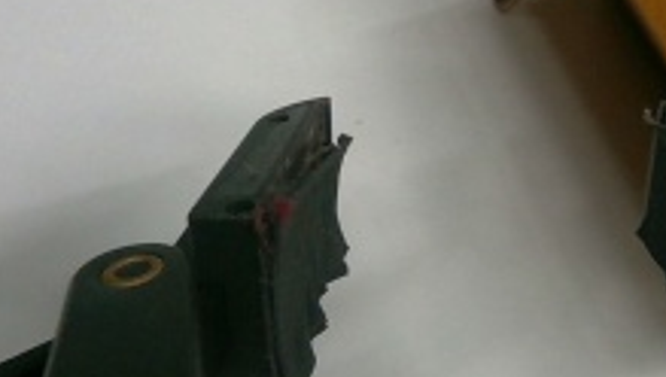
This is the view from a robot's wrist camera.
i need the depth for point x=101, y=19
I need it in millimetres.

179 millimetres

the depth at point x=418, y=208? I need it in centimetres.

18.5 centimetres

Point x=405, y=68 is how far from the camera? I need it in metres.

0.206 metres

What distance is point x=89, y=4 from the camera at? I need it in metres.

0.180 metres

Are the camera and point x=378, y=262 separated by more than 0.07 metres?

yes

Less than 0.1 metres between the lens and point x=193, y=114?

no

